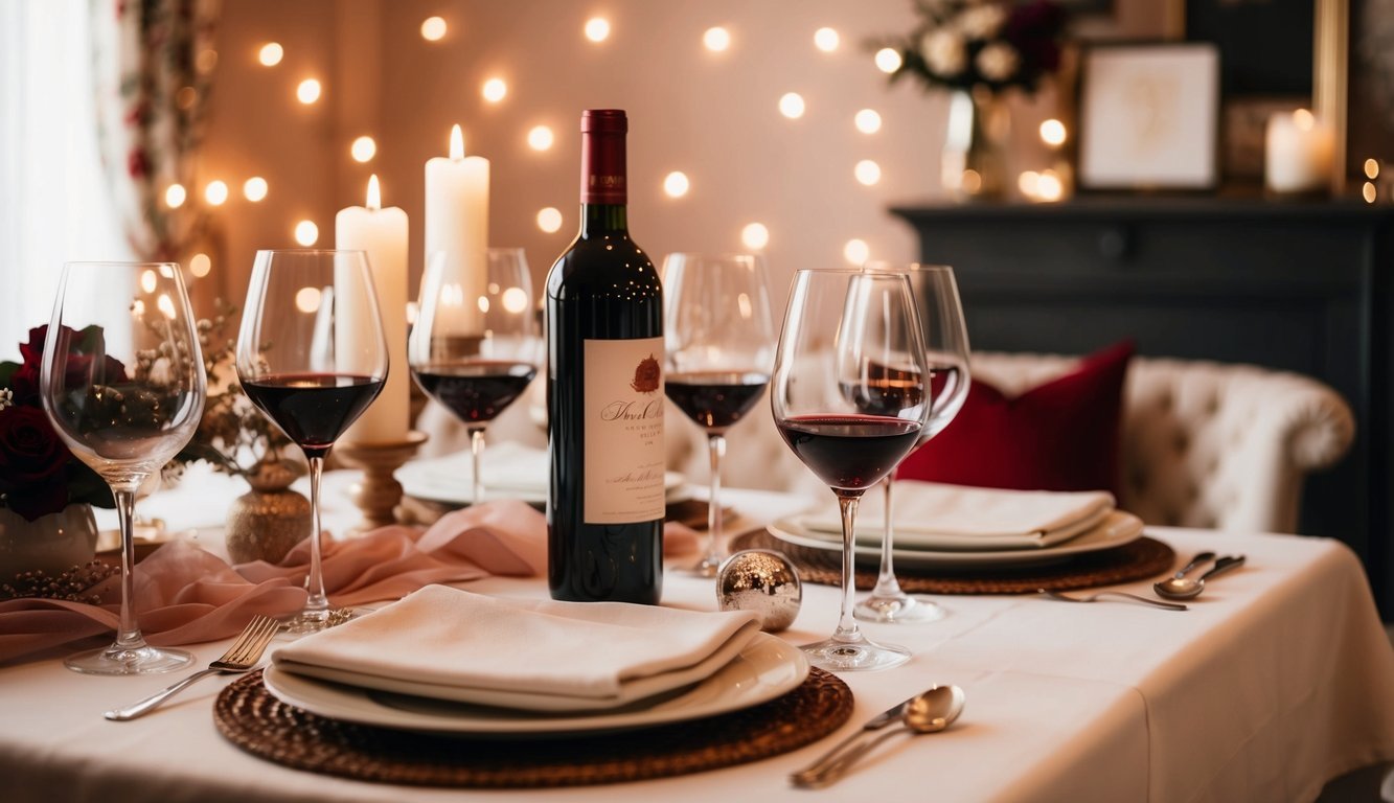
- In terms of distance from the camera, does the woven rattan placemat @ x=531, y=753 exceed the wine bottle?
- No.
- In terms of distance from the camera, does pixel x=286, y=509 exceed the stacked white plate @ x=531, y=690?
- Yes.
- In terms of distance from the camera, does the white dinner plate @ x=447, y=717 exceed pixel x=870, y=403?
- No.
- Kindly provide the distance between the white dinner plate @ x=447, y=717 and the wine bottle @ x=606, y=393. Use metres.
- Approx. 0.29 m.
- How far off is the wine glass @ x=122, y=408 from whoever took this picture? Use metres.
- Approx. 1.26 m.
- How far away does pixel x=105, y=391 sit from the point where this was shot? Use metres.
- Approx. 1.26 m.
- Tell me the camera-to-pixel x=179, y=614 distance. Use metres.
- Approx. 1.37 m.
